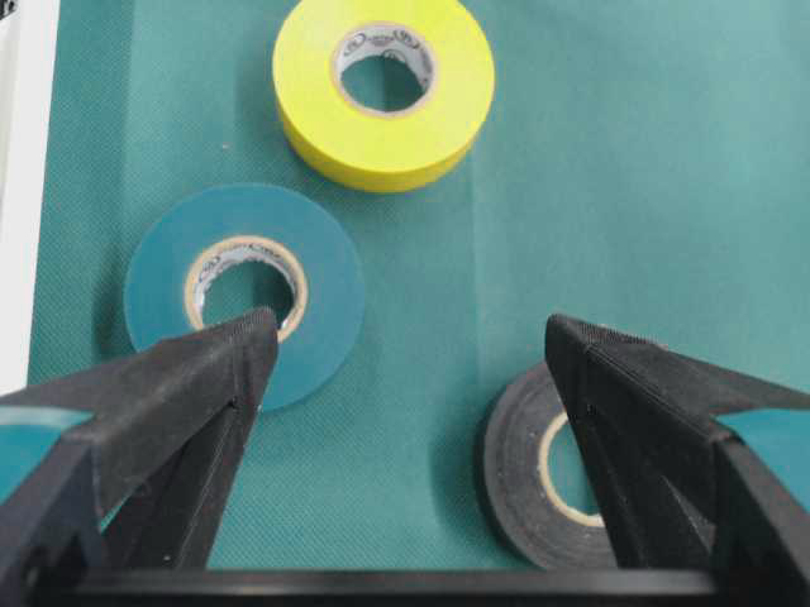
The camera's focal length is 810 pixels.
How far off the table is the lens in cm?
25.8 centimetres.

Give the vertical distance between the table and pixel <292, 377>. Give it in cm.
1.7 centimetres.

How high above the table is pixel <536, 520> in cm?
1.7 centimetres.

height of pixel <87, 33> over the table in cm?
0.0 centimetres.

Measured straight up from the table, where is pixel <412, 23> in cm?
1.9 centimetres.

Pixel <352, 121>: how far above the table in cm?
1.8 centimetres.

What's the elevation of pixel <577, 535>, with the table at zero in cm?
1.7 centimetres.

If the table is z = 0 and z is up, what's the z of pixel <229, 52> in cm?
0.0 centimetres.

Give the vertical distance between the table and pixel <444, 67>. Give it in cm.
1.9 centimetres.

